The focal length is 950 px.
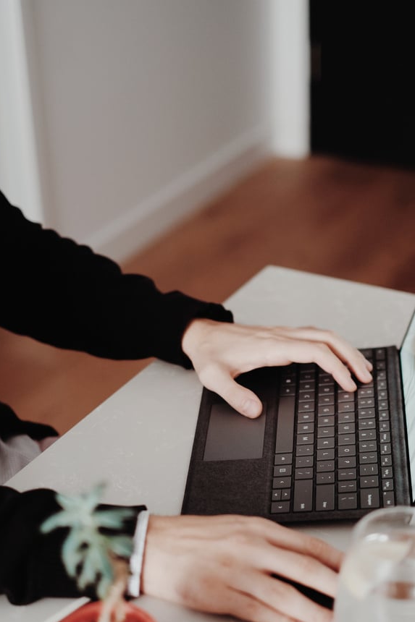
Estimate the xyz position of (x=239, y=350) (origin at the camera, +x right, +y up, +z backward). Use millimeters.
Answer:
(35, -43, -1035)

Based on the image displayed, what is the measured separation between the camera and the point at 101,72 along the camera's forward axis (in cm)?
281

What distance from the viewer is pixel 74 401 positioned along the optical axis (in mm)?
2353

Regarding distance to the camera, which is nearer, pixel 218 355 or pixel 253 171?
pixel 218 355

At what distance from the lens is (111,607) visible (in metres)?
0.59

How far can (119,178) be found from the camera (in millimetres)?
3000

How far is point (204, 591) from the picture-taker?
722 mm

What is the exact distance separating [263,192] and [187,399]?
2557 mm

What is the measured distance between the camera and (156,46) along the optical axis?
9.94 ft

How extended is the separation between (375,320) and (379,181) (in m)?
2.44

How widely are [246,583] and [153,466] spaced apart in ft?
0.75

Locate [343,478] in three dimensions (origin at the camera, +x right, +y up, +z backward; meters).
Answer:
(0.12, -0.15, -0.85)

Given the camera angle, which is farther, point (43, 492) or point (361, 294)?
point (361, 294)

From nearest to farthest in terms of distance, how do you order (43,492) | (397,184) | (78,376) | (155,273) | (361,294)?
(43,492), (361,294), (78,376), (155,273), (397,184)

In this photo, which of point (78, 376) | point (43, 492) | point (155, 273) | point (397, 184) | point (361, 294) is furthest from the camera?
point (397, 184)

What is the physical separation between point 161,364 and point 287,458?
0.86 ft

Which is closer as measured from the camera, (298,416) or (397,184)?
(298,416)

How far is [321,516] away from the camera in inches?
31.9

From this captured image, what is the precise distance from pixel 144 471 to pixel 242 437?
0.34 ft

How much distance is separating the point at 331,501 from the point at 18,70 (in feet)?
6.39

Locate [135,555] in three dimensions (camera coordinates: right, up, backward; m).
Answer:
(-0.06, -0.19, -0.75)

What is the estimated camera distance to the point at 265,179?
363 centimetres

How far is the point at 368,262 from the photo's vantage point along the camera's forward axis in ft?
9.64
